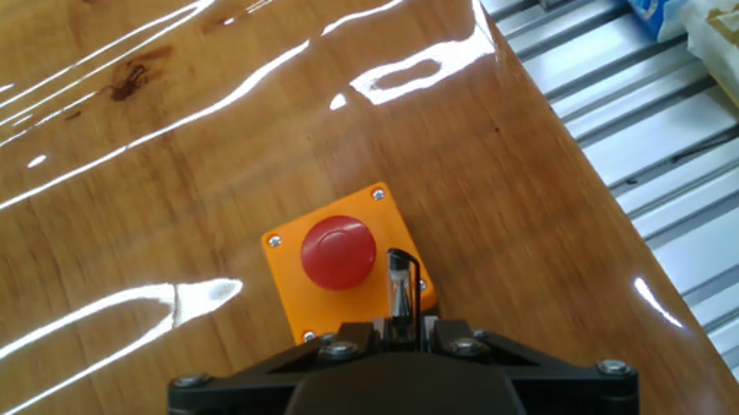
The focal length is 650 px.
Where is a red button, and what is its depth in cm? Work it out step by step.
Location: (339, 247)
Edges: (311, 279), (365, 225)
Size in the image = √((365 − 311)² + (279 − 225)²) = 76 px
True size ≈ 3.9 cm
Distance = focal length × true size / size in the image = 650 × 3.9 / 76 = 33.4 cm
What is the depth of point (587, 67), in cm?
47.0
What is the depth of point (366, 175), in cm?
44.8
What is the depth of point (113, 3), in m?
0.53
